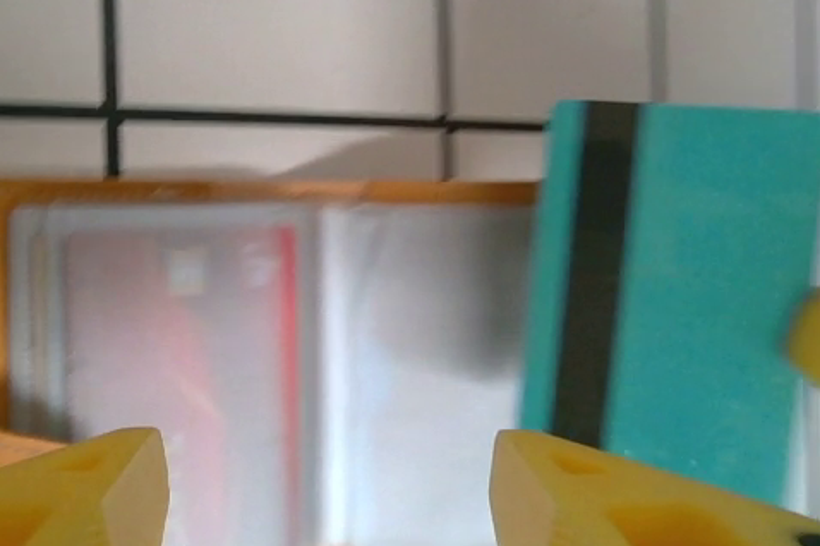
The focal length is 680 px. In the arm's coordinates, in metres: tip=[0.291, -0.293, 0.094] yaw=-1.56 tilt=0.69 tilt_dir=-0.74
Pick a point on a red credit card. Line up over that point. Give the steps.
Red credit card: pixel (179, 316)
Spot straight below the gripper: (176, 369)
Offset right in the image ≈ 0.000 m
Offset up in the image ≈ 0.012 m
Image right, in the arm's axes = (cos(yaw), sin(yaw)) = (cos(-1.56), sin(-1.56)) = (0.011, -1.000)
Image up, in the arm's axes = (-sin(yaw), cos(yaw)) = (1.000, 0.011)
Move = offset right × image right + offset up × image up = 0.000 × (0.011, -1.000) + 0.012 × (1.000, 0.011) = (0.012, 0.000) m
New position = tip + move = (0.291, -0.293) + (0.012, 0.000) = (0.303, -0.293) m
Distance to move = √(0.012² + 0.000²) = 0.012 m
Lined up to begin with (within 0.02 m)? 0.012 < 0.02, so yes
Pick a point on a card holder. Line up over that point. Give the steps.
Card holder: pixel (325, 330)
Spot straight below the gripper: (176, 369)
Offset right in the image ≈ 0.040 m
Offset up in the image ≈ 0.007 m
Image right, in the arm's axes = (cos(yaw), sin(yaw)) = (cos(-1.56), sin(-1.56)) = (0.011, -1.000)
Image up, in the arm's axes = (-sin(yaw), cos(yaw)) = (1.000, 0.011)
Move = offset right × image right + offset up × image up = 0.040 × (0.011, -1.000) + 0.007 × (1.000, 0.011) = (0.007, -0.040) m
New position = tip + move = (0.291, -0.293) + (0.007, -0.040) = (0.298, -0.333) m
Distance to move = √(0.007² + (-0.040)²) = 0.041 m
Lined up to begin with (within 0.02 m)? 0.041 ≥ 0.02, so no
